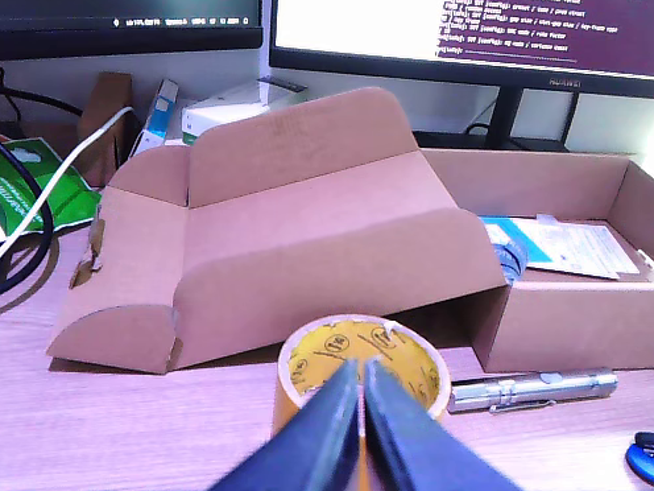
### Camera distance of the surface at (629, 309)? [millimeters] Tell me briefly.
The estimated depth of the surface at (629, 309) from the camera is 355 mm.

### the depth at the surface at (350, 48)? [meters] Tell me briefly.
The estimated depth of the surface at (350, 48) from the camera is 0.523 m.

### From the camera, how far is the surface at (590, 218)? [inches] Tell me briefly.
The depth of the surface at (590, 218) is 22.3 in.

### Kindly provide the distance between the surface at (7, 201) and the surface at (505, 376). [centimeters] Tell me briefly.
The real-world distance between the surface at (7, 201) and the surface at (505, 376) is approximately 37.2 cm.

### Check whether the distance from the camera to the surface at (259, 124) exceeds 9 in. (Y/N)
Y

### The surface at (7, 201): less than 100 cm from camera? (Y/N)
Y

